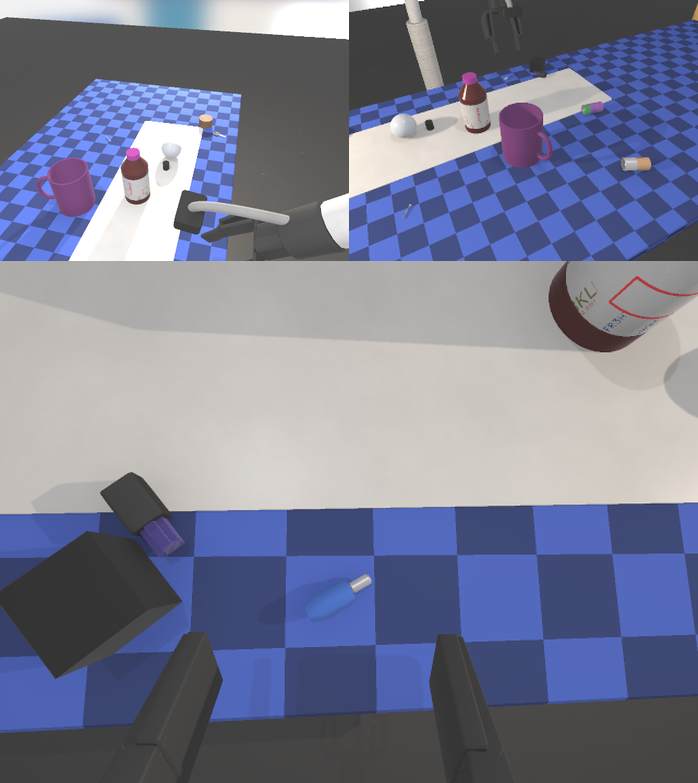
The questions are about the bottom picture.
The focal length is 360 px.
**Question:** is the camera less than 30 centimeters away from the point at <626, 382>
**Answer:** Yes.

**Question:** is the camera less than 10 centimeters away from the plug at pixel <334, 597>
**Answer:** No.

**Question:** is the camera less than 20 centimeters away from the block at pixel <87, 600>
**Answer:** Yes.

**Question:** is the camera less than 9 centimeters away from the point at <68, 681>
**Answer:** No.

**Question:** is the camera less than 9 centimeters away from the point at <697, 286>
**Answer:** No.

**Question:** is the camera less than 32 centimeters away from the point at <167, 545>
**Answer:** Yes.

